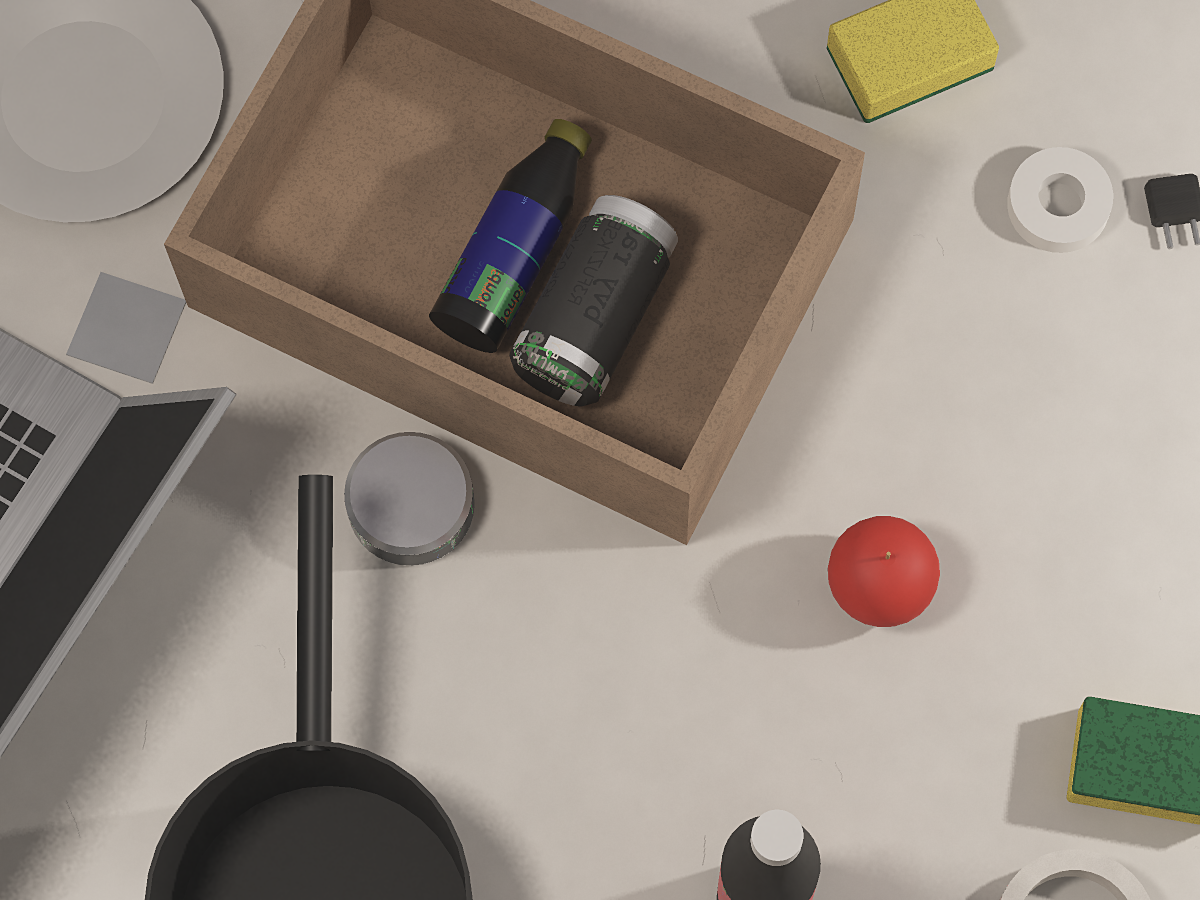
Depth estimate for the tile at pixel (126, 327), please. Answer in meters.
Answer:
2.22
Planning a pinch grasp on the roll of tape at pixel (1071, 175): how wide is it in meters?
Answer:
0.07
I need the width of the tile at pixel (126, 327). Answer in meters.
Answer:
0.06
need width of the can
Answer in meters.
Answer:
0.08
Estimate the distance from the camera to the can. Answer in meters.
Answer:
2.15
